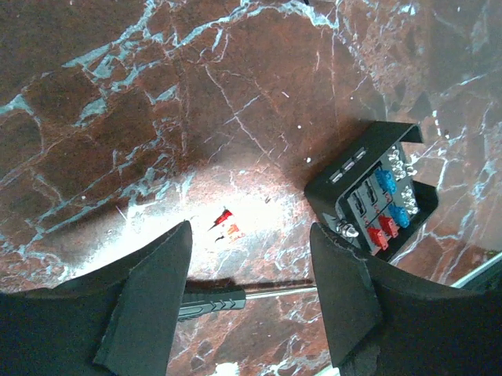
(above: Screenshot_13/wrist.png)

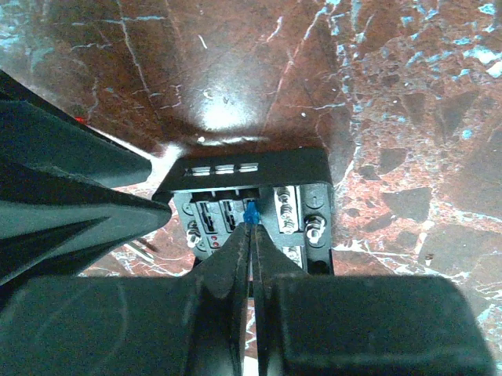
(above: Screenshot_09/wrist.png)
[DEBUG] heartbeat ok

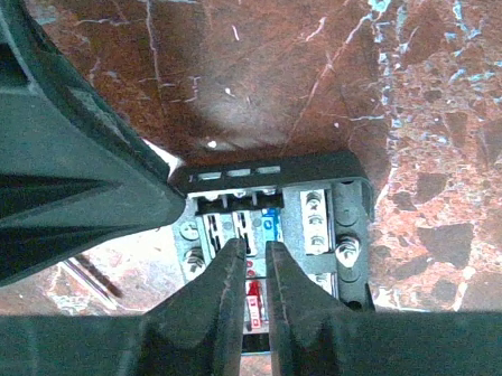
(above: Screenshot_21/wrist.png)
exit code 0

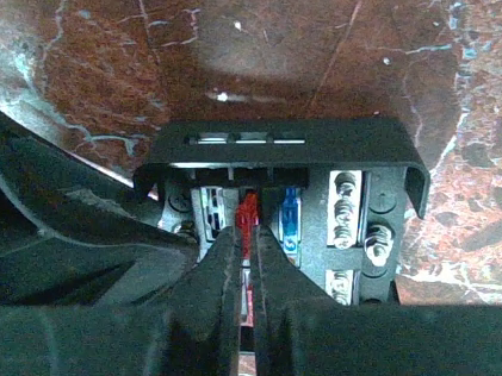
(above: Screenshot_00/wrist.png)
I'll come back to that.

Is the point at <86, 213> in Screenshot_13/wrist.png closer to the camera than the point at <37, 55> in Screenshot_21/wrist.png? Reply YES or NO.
NO
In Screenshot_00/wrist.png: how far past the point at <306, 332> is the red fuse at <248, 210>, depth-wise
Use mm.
Roughly 116 mm
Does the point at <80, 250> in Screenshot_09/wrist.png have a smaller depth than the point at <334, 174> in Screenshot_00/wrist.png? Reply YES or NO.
YES
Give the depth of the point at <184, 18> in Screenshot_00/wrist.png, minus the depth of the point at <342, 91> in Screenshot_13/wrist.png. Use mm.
-66 mm
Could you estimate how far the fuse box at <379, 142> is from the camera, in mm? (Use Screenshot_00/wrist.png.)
Roughly 141 mm
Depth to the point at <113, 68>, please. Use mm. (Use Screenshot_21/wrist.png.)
Roughly 186 mm
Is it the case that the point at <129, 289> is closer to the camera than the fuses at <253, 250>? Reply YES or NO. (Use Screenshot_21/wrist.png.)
NO
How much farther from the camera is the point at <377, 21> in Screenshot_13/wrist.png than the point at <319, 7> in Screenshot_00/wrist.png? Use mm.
70 mm
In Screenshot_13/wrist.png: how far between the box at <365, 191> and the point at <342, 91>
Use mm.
Roughly 72 mm
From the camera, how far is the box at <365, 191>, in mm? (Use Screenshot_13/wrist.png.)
Roughly 217 mm
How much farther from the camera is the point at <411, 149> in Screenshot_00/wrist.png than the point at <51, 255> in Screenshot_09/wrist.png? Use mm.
26 mm
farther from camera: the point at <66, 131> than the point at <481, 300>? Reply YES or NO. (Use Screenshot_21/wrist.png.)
NO
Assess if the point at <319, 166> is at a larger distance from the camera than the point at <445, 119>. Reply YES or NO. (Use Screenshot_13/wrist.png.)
NO
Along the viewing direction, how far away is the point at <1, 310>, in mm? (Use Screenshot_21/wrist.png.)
Roughly 245 mm
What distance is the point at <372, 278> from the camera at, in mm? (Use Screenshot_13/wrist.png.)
Roughly 77 mm
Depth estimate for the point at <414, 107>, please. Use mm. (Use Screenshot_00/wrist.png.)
Roughly 156 mm
